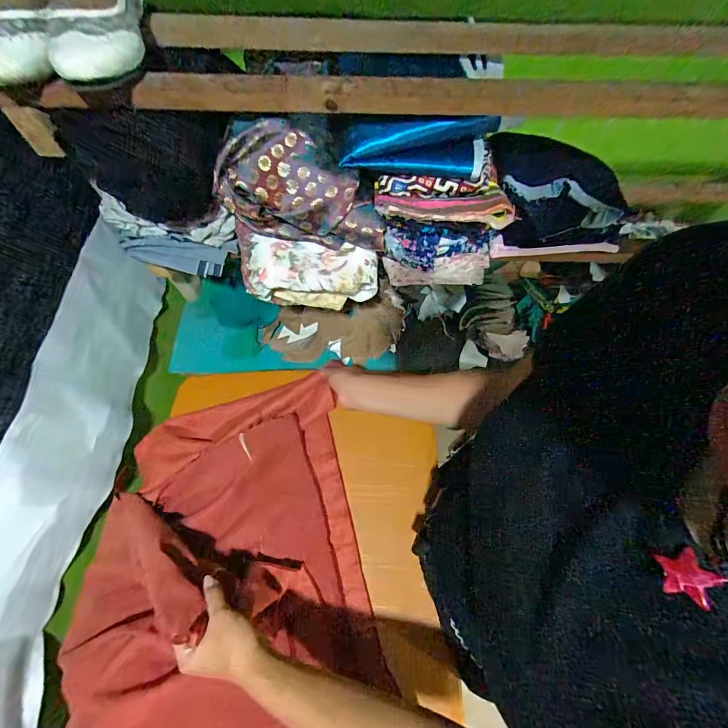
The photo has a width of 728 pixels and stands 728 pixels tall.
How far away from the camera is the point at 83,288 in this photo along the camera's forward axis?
64.1cm

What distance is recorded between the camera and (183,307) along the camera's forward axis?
887 millimetres

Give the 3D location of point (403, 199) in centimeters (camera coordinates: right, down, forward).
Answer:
(5.5, -23.1, 49.3)

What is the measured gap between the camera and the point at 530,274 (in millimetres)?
895

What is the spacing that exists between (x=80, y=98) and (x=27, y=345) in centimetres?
33.7

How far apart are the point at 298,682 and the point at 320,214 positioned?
51.4 centimetres

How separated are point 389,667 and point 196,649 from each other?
0.851 feet

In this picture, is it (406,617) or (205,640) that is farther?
(406,617)

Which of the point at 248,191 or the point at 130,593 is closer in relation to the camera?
the point at 248,191

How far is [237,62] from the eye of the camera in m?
0.528

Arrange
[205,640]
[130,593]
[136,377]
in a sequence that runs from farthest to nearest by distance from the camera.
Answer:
[136,377] → [130,593] → [205,640]

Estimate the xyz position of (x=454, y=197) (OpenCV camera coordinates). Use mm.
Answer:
(127, -235, 493)

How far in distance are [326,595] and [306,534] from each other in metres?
0.086

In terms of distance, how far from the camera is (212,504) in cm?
53.3

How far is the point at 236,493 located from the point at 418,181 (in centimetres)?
52.8

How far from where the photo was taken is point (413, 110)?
409 millimetres

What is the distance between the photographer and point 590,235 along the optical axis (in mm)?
559

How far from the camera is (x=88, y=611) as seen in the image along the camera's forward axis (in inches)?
20.05

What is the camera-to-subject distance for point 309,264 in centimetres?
51.7

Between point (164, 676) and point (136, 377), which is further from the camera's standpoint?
point (136, 377)

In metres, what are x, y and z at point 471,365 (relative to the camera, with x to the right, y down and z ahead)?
(0.238, 0.003, 0.777)

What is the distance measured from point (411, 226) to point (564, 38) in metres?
0.355

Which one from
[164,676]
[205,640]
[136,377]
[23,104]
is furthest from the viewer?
[136,377]
